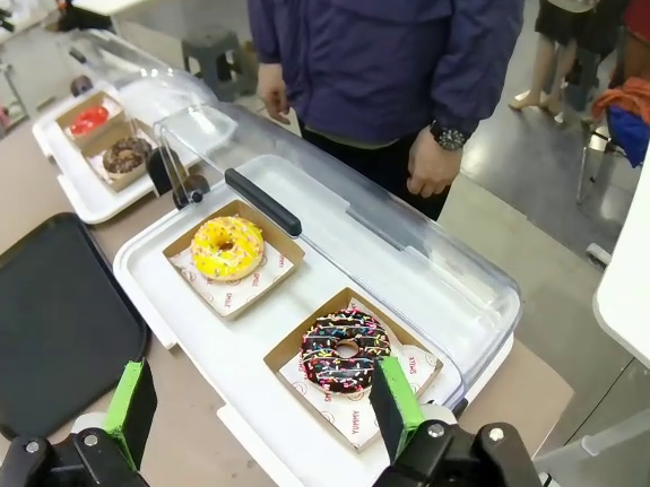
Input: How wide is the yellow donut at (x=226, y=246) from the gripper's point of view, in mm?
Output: 91
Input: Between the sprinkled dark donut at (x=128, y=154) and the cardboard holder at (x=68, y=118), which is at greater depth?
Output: cardboard holder
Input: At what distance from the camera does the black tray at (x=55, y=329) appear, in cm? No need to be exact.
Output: 50
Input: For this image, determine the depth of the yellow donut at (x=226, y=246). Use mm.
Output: 527
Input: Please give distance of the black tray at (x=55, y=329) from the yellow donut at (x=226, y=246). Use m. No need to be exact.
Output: 0.28
